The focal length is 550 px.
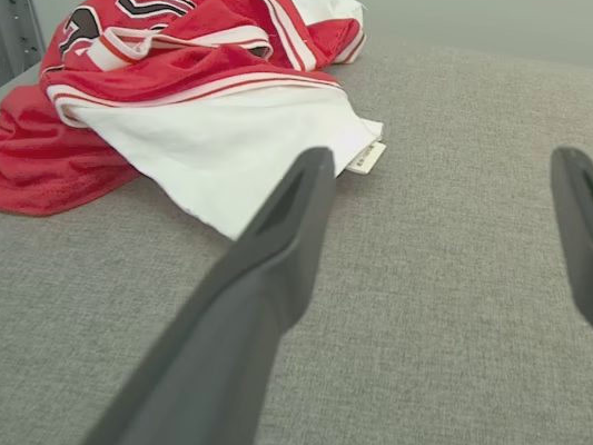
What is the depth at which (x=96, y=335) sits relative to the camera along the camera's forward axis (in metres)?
0.24

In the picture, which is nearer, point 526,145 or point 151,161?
point 151,161

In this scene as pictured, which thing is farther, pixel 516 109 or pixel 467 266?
pixel 516 109

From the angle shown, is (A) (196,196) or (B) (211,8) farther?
(B) (211,8)

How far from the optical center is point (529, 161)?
30.6 centimetres

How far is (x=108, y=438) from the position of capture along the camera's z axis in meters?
0.07

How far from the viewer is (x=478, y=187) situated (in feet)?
0.95

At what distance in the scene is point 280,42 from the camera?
368 mm

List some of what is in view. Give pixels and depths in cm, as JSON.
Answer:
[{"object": "jersey", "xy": [180, 85], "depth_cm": 30.5}]

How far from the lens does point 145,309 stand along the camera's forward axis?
25.0 centimetres

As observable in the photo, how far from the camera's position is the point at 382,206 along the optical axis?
284 mm

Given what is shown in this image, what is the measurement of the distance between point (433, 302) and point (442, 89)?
19.1 centimetres

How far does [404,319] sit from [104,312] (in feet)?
0.40

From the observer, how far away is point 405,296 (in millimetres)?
245

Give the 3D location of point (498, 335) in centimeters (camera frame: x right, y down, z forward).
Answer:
(8.5, 4.9, 22.8)

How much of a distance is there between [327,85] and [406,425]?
0.20 meters

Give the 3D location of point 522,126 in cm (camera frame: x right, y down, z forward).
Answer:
(14.7, -6.2, 33.4)

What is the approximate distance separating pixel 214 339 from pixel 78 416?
171 mm
